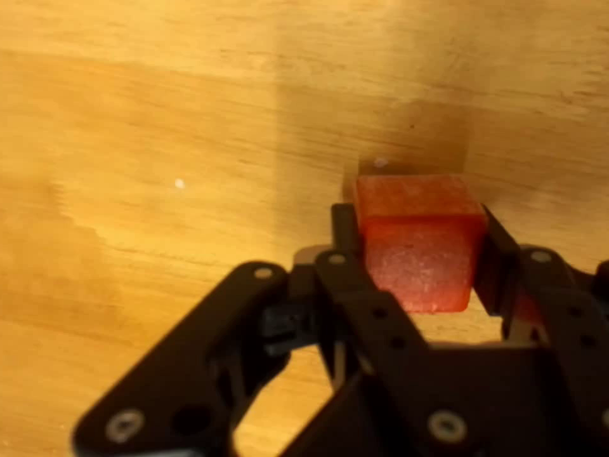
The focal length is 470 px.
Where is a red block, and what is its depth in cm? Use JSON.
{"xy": [421, 214], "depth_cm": 13.4}
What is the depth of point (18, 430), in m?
0.294
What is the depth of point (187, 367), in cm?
8.6
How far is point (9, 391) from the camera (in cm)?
27.8
